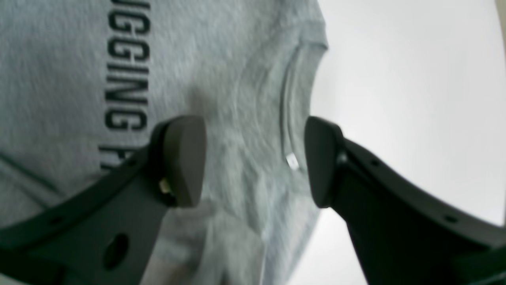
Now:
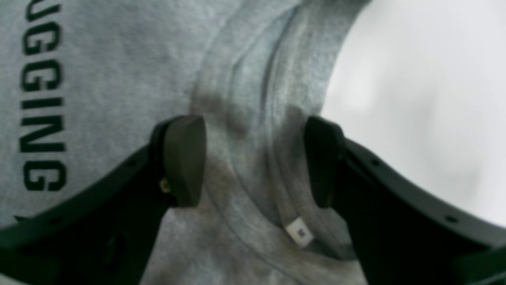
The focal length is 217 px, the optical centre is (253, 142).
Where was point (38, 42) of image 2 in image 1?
out of view
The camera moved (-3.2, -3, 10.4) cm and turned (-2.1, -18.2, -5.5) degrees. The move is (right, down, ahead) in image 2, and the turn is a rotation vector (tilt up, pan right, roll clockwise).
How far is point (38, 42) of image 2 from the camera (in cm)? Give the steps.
In image 1: out of view, so can't triangulate
Depth by eye ≈ 15.7 cm
